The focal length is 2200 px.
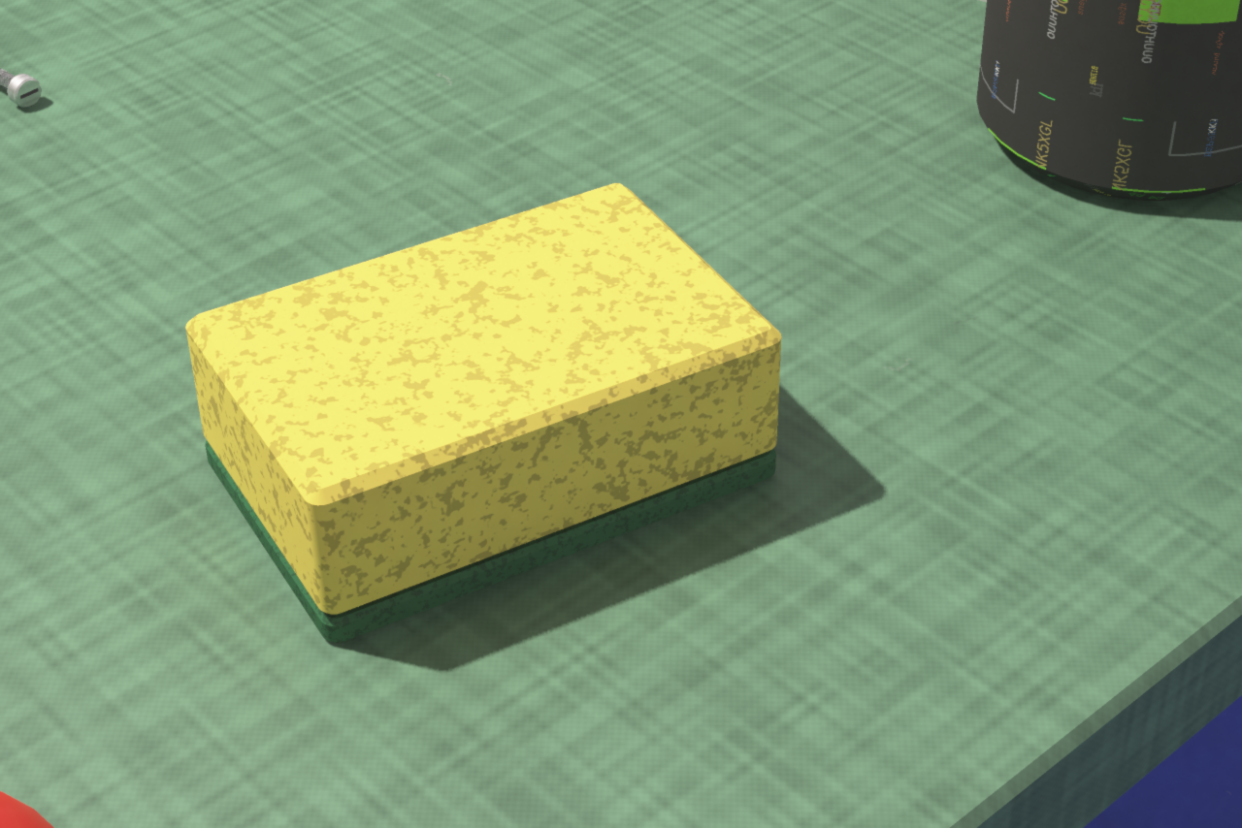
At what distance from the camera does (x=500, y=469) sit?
387mm

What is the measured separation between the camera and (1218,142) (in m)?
0.487

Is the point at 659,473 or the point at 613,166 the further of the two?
the point at 613,166

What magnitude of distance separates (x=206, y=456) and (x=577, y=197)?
0.090 meters

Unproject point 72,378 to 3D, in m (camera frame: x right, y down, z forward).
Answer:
(-0.113, -0.007, 0.454)

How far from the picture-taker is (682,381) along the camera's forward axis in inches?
15.69

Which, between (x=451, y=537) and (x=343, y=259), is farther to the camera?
(x=343, y=259)

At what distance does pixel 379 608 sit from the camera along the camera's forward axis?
0.392 meters

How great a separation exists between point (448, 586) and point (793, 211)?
0.480 feet

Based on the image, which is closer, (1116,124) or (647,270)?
(647,270)

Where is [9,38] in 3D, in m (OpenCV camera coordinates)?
(-0.157, -0.097, 0.566)

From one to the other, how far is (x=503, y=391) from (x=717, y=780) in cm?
7.9

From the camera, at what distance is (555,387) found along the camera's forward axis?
39.3cm

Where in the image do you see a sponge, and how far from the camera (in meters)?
[482,405], 0.389 meters

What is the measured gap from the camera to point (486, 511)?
0.392 metres

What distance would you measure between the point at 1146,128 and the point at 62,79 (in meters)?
0.264

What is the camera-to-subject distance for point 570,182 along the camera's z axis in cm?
51.0

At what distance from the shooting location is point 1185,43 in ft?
1.542
